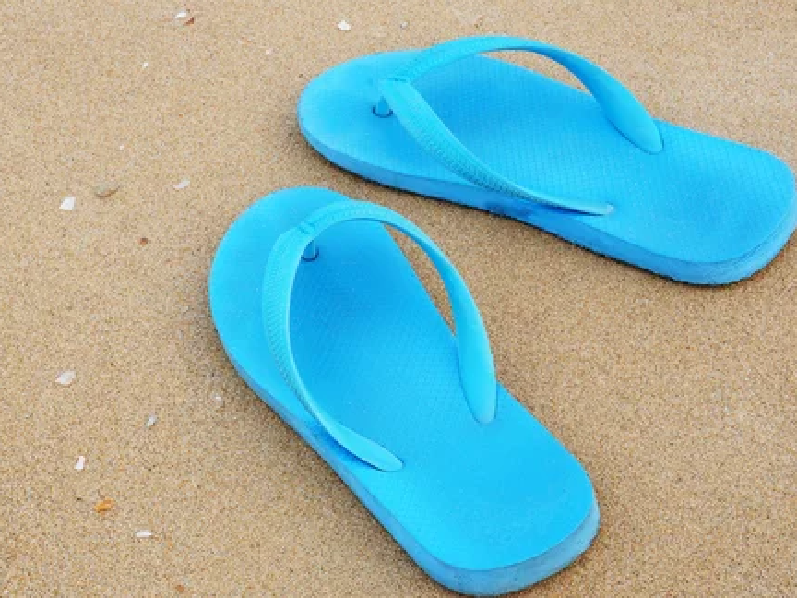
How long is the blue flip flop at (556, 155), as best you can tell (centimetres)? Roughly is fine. At its longest, the blue flip flop at (556, 155) measures roughly 25 centimeters.
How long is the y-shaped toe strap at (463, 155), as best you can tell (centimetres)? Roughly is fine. The estimate for the length of the y-shaped toe strap at (463, 155) is 13 centimeters.
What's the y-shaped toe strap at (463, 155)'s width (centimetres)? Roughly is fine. From the image, the width of the y-shaped toe strap at (463, 155) is estimated at 7 centimeters.
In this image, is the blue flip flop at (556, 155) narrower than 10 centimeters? Yes.
